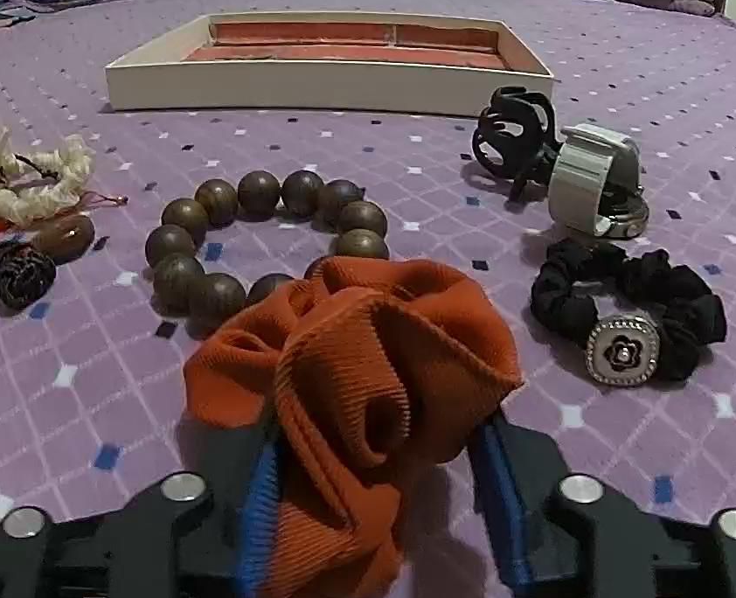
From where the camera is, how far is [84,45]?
62.7 cm

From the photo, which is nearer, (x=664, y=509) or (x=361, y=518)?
(x=361, y=518)

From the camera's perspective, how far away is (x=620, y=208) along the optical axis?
0.23m

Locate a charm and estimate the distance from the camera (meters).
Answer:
(630, 284), 0.179 meters

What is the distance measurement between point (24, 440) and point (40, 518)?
9.0 cm

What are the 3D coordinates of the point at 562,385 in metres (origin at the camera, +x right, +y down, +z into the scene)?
(0.059, 0.027, 0.155)

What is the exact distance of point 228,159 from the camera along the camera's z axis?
10.84 inches

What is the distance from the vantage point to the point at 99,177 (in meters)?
0.26

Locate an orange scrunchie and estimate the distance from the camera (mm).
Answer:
(368,363), 97 mm

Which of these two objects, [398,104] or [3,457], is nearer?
[3,457]

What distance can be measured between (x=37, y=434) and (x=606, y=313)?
0.19 metres

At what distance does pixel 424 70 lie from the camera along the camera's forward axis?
0.34 metres

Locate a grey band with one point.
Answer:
(591,188)

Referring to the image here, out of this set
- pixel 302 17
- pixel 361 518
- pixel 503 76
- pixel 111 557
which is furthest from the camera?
pixel 302 17

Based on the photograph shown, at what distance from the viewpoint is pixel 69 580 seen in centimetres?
6.5

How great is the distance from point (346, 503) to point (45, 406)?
0.11 m

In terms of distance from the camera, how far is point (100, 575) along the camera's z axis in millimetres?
65

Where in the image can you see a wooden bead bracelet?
[219, 297]

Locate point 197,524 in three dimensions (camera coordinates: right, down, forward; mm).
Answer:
(-26, 35, 75)

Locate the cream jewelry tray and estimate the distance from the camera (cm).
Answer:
(324, 83), 34.5 cm

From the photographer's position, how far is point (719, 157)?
296 millimetres

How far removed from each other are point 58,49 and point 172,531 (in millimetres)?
793
